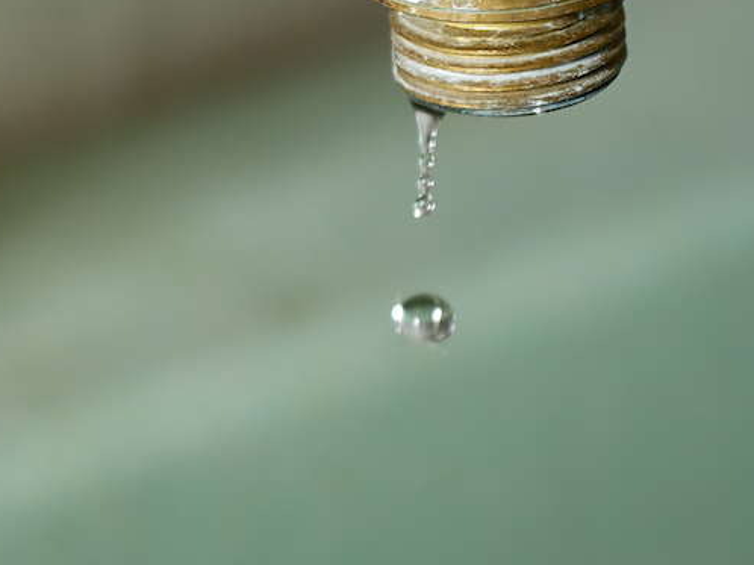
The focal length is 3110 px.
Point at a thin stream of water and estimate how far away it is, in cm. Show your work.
Pixel: (426, 156)
Edges: (424, 215), (429, 108)
Apparent span = √((429 − 424)² + (215 − 108)²) = 107 px
Real span ≈ 1.3 cm
Depth = focal length × real span / apparent span = 3110 × 1.3 / 107 = 37.8 cm
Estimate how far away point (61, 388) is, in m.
0.501
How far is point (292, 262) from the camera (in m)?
0.536
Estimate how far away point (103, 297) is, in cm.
52.7
